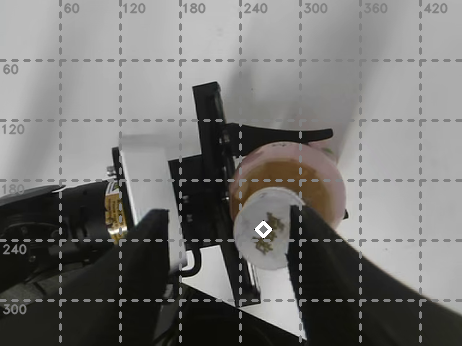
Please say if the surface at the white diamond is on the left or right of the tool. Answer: right
